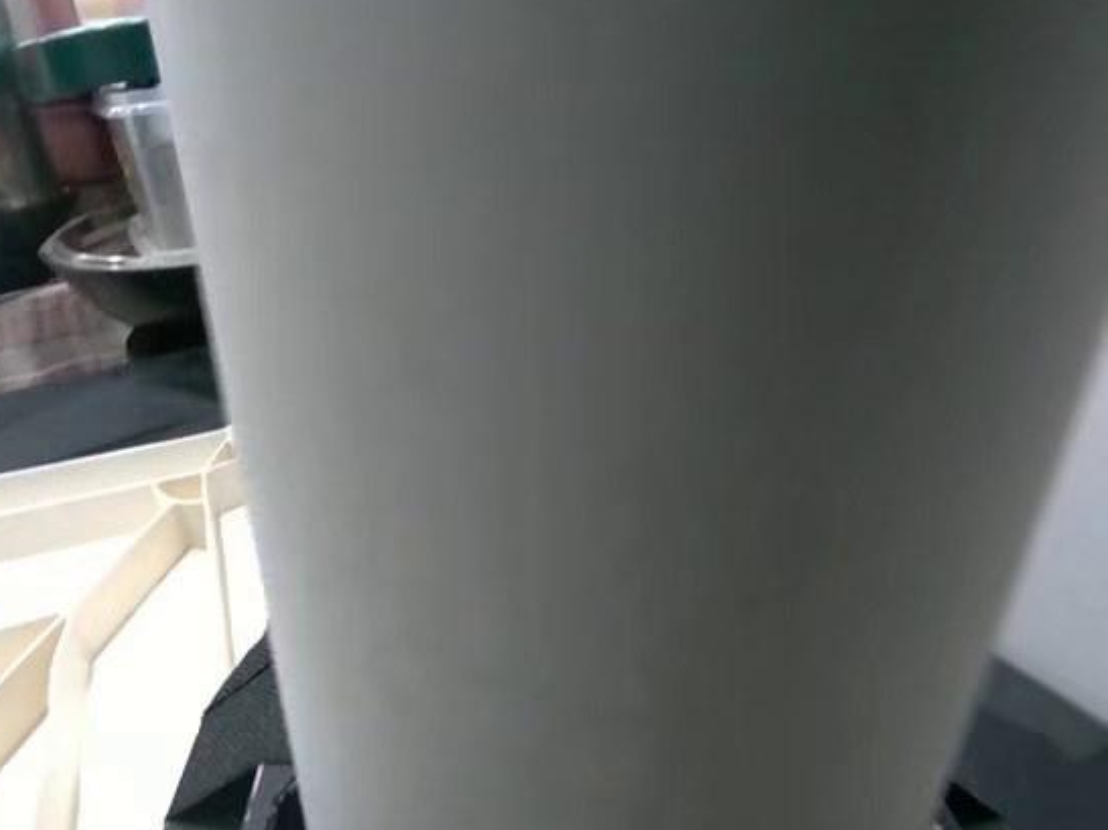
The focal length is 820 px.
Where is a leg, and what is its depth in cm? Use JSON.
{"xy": [621, 441], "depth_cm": 4.3}
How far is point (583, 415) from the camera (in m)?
0.043
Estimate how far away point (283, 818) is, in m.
0.066
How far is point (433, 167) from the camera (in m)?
0.039
